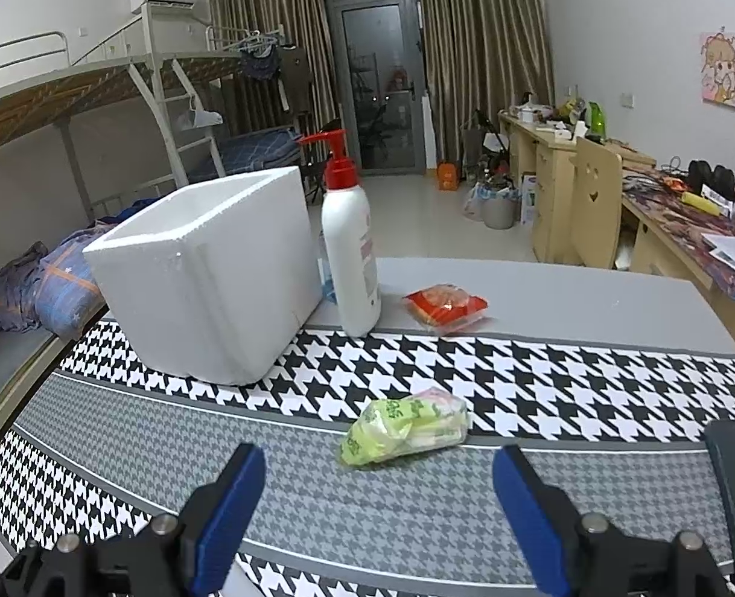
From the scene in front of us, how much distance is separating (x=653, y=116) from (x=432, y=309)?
6.038 ft

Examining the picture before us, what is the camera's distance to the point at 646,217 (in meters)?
0.644

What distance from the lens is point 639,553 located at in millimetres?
52

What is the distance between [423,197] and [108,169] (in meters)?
2.611

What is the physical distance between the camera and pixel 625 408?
249 mm

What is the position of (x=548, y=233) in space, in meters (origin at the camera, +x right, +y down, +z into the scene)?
(0.898, -0.352, 1.691)

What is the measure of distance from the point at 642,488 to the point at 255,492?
10.25 inches

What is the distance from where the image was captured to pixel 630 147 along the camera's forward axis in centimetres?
155.7

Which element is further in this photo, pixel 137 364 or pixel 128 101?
pixel 128 101

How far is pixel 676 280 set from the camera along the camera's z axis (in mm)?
406

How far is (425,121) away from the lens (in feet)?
11.320

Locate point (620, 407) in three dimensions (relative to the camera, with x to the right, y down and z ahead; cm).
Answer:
(21.5, 8.5, 25.1)

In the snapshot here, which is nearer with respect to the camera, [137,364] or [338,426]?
[338,426]

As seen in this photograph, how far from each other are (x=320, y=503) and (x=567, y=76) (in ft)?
11.245

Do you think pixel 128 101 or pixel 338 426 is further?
pixel 128 101

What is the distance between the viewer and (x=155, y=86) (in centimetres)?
153.1

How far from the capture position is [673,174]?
0.927m

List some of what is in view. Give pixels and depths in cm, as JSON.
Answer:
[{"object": "white foam box", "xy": [209, 272], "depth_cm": 25.8}, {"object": "red packet", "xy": [447, 308], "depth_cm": 35.7}, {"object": "white pump bottle", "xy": [350, 260], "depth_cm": 32.9}, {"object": "green soft packet", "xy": [408, 426], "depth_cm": 23.6}]
